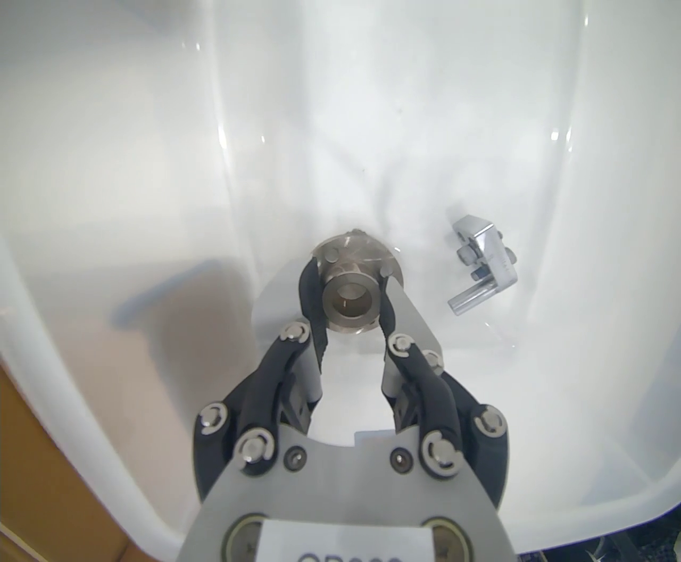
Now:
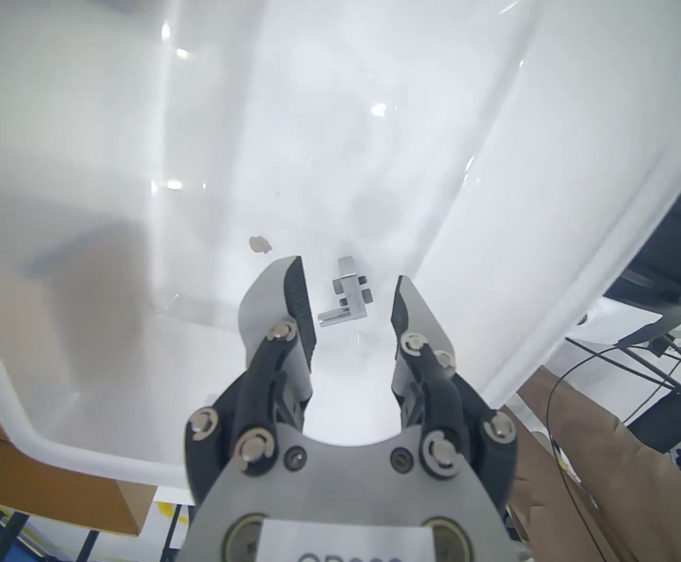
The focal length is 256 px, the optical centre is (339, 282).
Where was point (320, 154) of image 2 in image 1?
[399, 100]
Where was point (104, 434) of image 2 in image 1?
hidden
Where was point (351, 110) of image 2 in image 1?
[420, 35]
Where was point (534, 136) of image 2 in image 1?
[623, 1]
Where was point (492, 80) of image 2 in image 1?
out of view
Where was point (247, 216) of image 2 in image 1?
[335, 209]
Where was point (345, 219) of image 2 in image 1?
[450, 168]
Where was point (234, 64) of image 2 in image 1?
[280, 40]
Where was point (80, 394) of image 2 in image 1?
hidden
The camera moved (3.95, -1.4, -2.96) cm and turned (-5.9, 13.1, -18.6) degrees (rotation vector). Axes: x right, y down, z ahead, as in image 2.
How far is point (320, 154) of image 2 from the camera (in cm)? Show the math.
In image 1: (399, 100)
Lens distortion: small
Corrected for the turn = (399, 100) rotated by (5.9, -13.1, 18.6) degrees = (402, 90)
Disparity in x = 402 - 320 = 82 px
Pixels from centre = 402 - 339 = 63 px
Depth = (focal length · move right - pixels from centre · move ahead) / disparity = (256 · 3.95 - 63 · (-2.96)) / 82 = (1011.2 - (-186.48)) / 82 = 1197.68 / 82 = 14.6 cm
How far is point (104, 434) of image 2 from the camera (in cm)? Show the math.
In image 1: hidden, so can't triangulate
Depth by eye ≈ 11.1 cm
